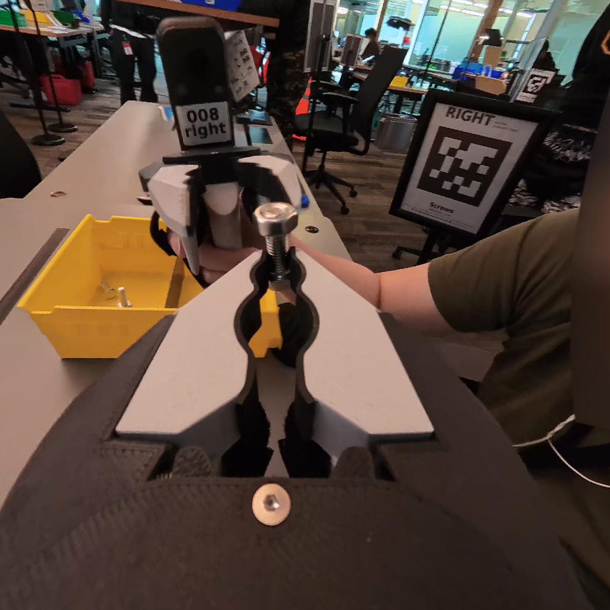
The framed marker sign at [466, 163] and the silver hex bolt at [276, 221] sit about 78 cm from each other.
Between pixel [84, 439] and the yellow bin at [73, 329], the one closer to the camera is pixel [84, 439].
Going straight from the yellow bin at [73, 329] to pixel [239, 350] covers 37 cm.
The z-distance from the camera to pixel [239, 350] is 8 cm.
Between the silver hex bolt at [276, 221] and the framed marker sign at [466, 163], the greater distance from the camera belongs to the framed marker sign.
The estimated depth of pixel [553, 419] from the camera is 37 cm.
